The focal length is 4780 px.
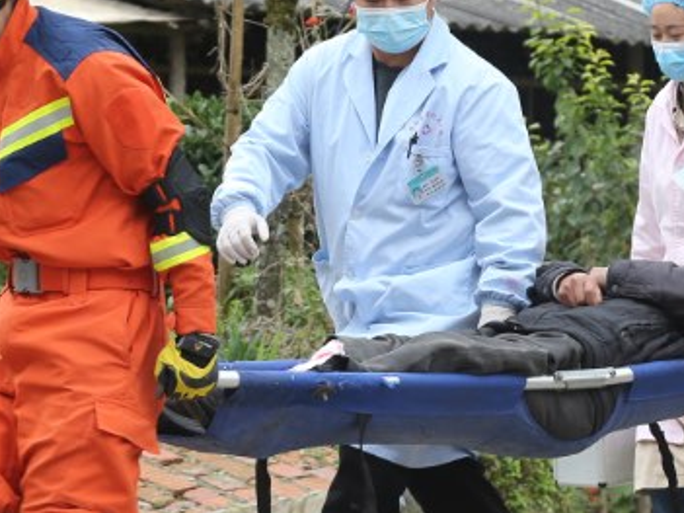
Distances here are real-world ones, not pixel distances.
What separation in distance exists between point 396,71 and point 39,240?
2092mm

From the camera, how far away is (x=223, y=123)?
78.3ft

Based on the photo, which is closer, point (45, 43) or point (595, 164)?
point (45, 43)

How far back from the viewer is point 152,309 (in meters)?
11.0

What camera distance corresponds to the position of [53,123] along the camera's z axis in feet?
35.4

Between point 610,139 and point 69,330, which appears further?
point 610,139

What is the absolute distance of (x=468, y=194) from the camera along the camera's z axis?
12.4 meters

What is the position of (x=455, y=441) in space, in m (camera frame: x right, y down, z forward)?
(0.27, 0.45, 11.62)

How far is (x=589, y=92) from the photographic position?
22.2 m

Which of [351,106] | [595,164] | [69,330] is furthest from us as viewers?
[595,164]

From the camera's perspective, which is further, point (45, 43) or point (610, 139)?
point (610, 139)

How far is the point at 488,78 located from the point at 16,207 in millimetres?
2107

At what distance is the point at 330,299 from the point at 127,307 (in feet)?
6.24

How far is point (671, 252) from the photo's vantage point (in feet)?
49.2

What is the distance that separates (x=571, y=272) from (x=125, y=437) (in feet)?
7.31

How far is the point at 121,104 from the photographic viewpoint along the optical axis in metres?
10.7

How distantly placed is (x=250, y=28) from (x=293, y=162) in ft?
52.8

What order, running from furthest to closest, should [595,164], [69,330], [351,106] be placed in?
[595,164] → [351,106] → [69,330]

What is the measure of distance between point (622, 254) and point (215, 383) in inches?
440

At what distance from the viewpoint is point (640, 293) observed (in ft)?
40.4

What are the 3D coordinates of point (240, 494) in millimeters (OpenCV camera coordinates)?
(-355, 833, 16789)

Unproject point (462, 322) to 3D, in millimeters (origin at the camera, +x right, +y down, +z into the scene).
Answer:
(310, 170, 12271)

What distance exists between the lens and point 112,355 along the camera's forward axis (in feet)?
34.9
